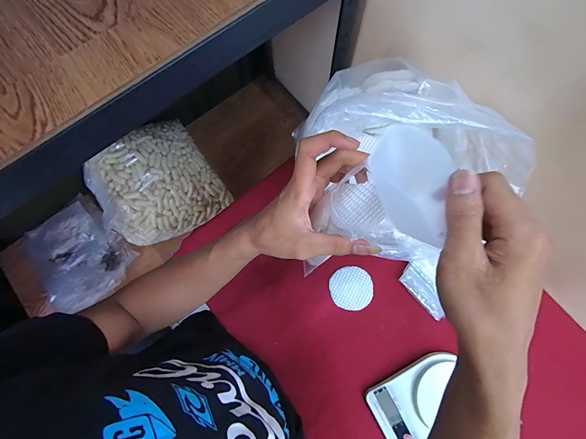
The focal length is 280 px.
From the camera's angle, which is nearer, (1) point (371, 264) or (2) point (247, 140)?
(1) point (371, 264)

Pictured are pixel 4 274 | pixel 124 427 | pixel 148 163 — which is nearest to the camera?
pixel 124 427

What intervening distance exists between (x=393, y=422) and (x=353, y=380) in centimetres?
8.3

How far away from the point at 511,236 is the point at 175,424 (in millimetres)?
269

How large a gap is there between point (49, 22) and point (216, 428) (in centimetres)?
44.1

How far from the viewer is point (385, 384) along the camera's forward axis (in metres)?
0.48

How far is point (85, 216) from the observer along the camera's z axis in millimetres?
738

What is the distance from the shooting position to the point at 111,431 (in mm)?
188

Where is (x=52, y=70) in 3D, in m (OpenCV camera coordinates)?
(-0.244, -0.152, 0.284)

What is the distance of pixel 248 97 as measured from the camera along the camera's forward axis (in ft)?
2.78

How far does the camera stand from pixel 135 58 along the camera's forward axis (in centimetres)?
28.4

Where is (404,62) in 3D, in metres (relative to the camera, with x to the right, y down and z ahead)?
(0.157, -0.223, 0.395)

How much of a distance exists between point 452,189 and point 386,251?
234 millimetres

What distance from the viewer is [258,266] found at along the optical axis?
524 millimetres

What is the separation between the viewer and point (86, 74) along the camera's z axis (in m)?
0.28

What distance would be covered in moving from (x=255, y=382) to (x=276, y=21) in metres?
0.44

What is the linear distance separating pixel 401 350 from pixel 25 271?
3.007ft

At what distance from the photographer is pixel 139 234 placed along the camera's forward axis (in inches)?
24.38

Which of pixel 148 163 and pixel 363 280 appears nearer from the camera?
pixel 363 280

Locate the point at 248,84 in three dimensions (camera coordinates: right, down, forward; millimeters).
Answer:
(-134, -406, 838)

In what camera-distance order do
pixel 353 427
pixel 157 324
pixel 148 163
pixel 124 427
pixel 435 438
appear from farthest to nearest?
pixel 148 163
pixel 353 427
pixel 157 324
pixel 435 438
pixel 124 427

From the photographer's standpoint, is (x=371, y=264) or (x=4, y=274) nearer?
(x=371, y=264)

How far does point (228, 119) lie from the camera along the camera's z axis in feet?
2.73
